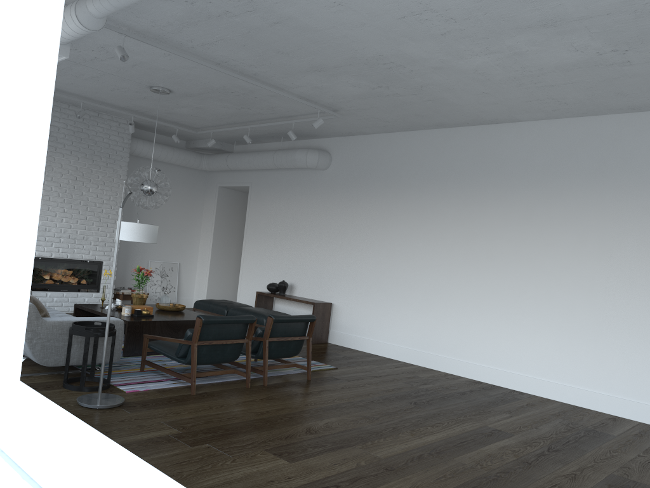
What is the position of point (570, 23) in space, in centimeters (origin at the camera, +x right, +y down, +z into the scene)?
(180, -161, 412)

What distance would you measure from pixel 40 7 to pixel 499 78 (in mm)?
4146

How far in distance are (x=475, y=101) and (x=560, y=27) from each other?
209 centimetres

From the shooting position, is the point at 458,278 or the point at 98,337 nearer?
the point at 98,337

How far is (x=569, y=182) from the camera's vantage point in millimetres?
6447

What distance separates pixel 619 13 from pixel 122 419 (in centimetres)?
454

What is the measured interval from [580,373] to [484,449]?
246cm

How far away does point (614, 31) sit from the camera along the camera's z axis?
4170 mm

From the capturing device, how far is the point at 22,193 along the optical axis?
2.66 meters

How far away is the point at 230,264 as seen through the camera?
37.2 ft

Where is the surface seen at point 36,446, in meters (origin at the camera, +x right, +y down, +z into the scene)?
(-0.99, 0.69, 1.93)

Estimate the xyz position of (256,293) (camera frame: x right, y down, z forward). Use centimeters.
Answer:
(-113, 81, 931)

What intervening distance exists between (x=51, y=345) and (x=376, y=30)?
3.82 meters

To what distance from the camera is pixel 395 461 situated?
3.84 metres

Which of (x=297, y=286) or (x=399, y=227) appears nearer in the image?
(x=399, y=227)

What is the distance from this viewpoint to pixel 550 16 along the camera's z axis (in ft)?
13.3

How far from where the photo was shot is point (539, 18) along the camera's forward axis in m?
4.10

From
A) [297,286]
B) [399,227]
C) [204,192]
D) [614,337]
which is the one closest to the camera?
[614,337]

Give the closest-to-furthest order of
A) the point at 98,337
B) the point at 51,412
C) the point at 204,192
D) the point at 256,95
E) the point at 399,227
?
the point at 51,412, the point at 98,337, the point at 256,95, the point at 399,227, the point at 204,192

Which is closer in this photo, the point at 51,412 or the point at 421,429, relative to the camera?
the point at 51,412

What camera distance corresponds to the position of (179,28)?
16.6 feet

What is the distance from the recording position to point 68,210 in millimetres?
8741

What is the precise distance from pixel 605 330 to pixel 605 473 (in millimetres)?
2339
